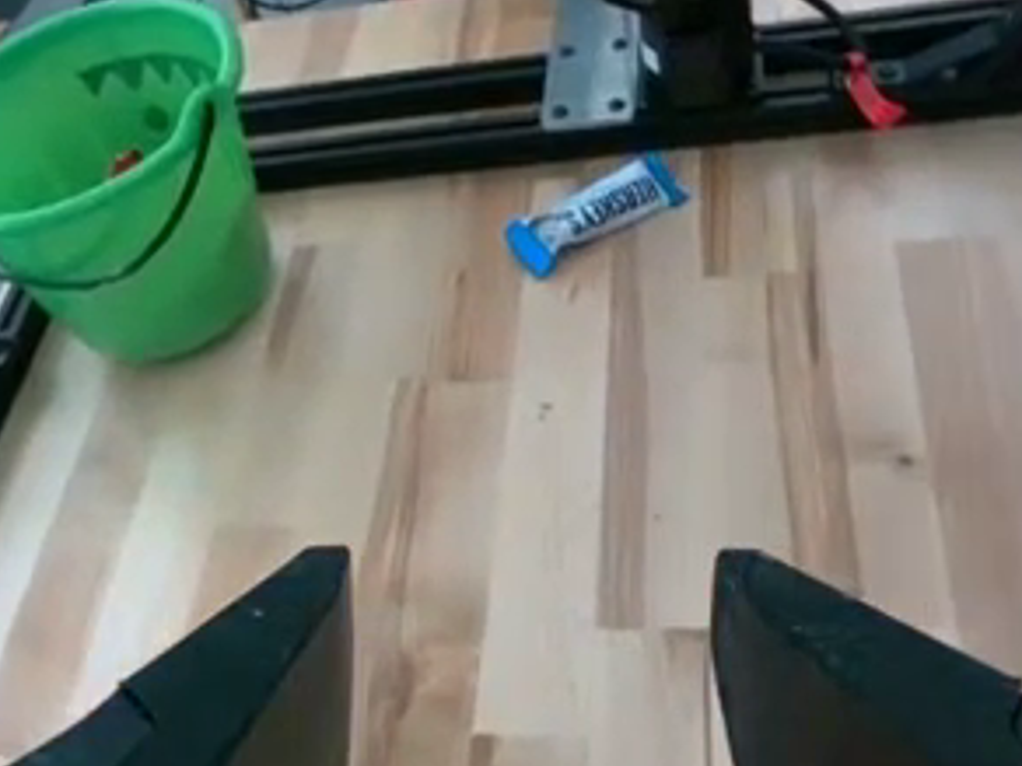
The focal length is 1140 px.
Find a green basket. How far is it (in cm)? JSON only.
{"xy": [131, 250], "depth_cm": 50.5}
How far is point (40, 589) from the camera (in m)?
0.520
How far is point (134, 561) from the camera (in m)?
0.517
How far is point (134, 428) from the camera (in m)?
0.569
